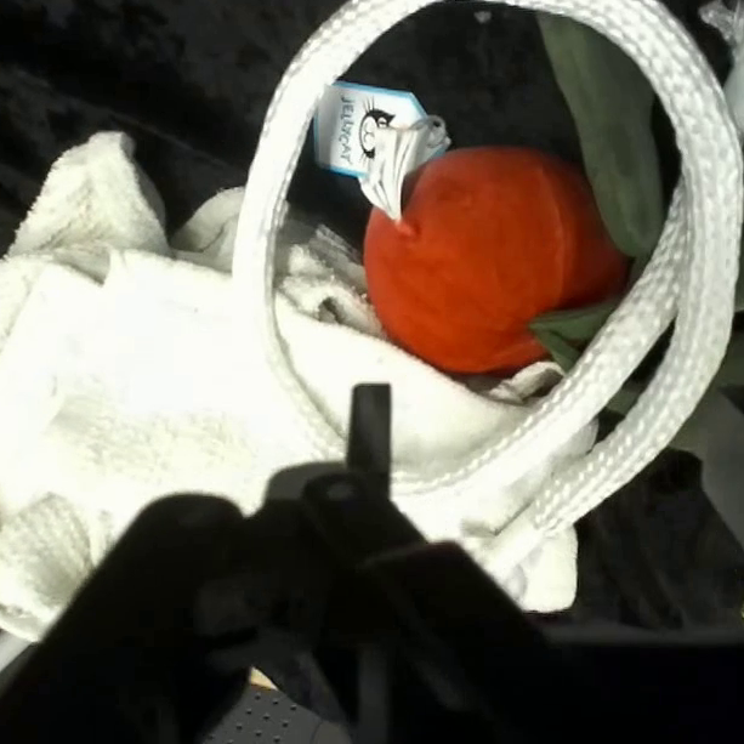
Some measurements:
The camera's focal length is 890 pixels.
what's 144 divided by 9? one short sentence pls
144 divided by 9 is 16.
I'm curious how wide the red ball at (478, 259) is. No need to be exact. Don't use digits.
Seventy-two millimetres.
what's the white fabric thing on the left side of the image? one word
Towel
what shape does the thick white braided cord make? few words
A rounded loop
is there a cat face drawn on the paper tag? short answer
Yes, a black cat face
